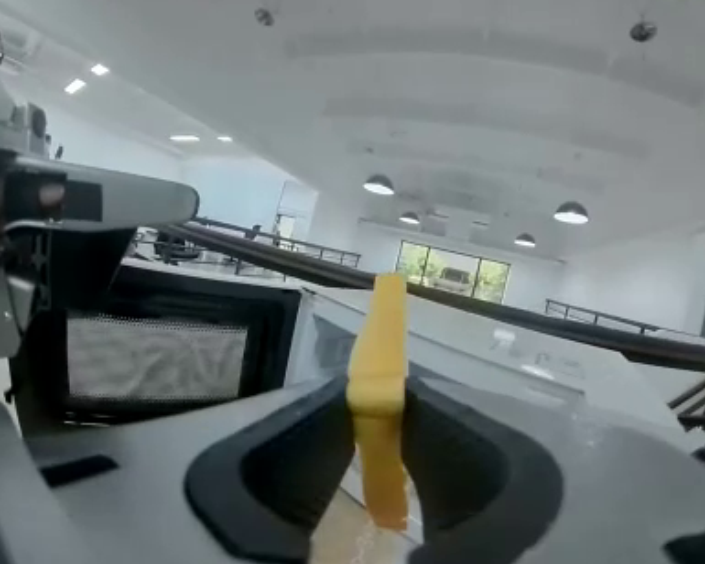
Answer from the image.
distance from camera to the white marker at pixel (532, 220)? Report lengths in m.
White marker not visible.

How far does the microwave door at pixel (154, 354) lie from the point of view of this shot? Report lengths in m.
About 0.31m.

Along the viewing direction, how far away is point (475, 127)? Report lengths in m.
About 3.83m.

